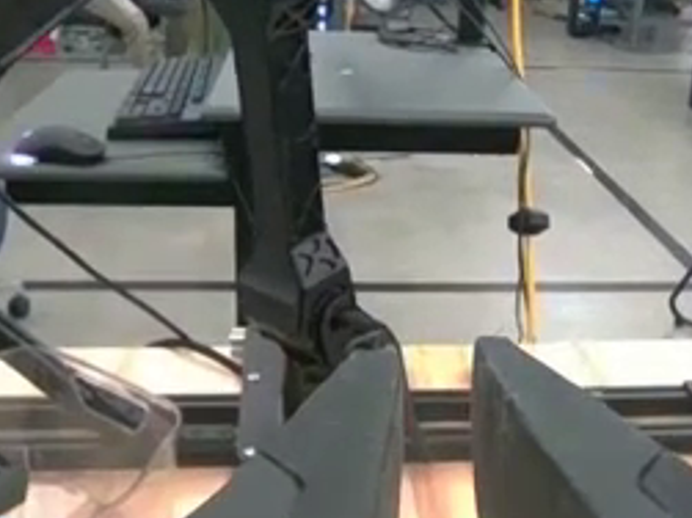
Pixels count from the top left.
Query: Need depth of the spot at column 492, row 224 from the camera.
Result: The spot at column 492, row 224 appears at a camera distance of 341.5 cm.
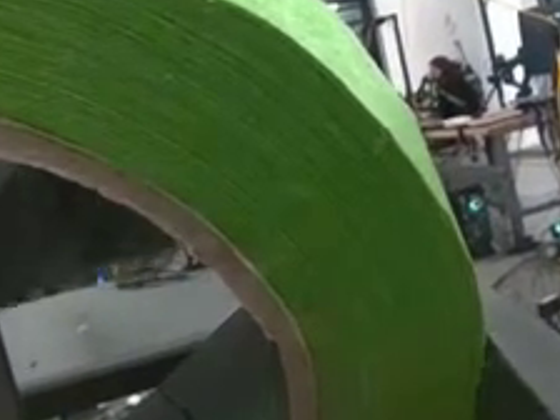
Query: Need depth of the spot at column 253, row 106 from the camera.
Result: The spot at column 253, row 106 appears at a camera distance of 7.3 cm.
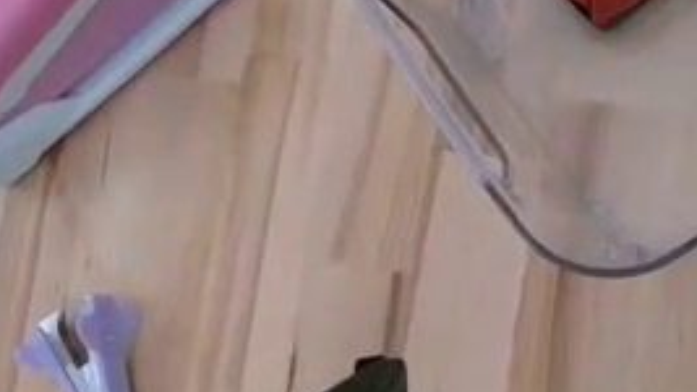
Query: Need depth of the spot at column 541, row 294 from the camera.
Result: The spot at column 541, row 294 appears at a camera distance of 31.7 cm.
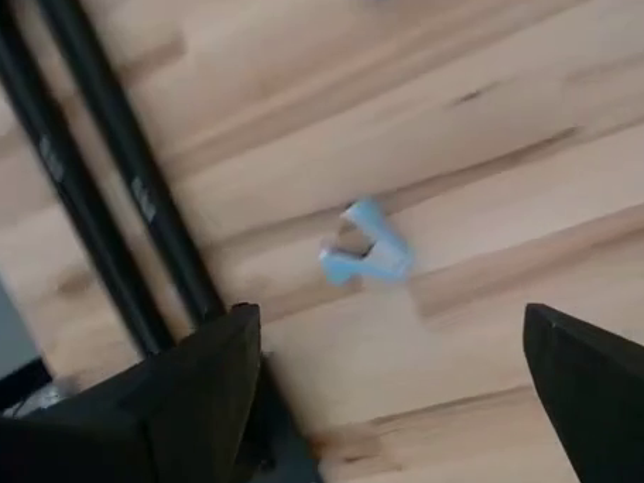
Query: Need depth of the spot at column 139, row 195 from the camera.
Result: The spot at column 139, row 195 appears at a camera distance of 31.1 cm.
